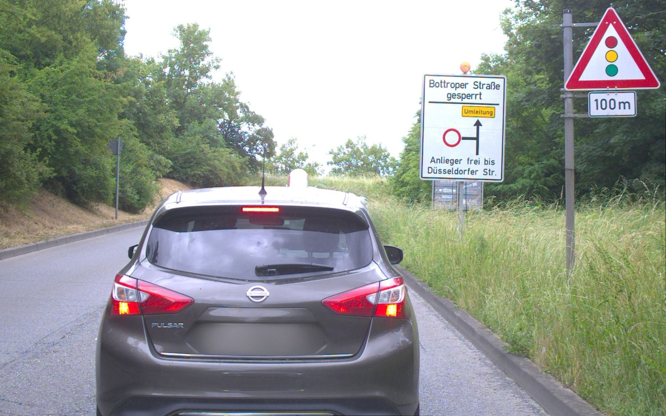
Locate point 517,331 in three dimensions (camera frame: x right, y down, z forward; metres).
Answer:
(1.56, 1.07, 9.97)

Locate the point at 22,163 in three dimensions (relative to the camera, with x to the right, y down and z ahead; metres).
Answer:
(-7.98, -1.04, 30.73)

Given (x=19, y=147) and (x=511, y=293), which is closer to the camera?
(x=511, y=293)

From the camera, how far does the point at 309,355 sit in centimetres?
597

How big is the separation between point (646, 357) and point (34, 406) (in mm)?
4119

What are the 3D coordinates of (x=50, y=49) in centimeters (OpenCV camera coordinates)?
(-894, -490, 3798)

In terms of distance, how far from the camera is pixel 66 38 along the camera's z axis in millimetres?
36213

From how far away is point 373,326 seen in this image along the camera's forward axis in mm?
6093

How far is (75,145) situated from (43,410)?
26702mm

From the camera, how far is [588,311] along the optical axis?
9142 mm

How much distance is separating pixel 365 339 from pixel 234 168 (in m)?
66.7

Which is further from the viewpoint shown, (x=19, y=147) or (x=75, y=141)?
(x=75, y=141)

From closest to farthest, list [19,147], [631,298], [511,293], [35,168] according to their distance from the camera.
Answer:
[631,298]
[511,293]
[19,147]
[35,168]

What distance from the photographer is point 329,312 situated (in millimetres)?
6016

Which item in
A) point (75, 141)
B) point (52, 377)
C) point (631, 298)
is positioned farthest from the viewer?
point (75, 141)

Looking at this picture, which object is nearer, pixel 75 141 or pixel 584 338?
pixel 584 338

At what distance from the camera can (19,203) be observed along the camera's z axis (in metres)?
30.5

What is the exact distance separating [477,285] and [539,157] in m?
22.0

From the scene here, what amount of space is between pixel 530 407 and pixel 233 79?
70.9 metres

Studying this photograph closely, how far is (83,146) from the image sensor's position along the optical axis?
36414 millimetres

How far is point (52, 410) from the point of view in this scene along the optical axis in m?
8.11

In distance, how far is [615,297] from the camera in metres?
7.64

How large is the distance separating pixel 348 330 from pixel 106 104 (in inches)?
1164
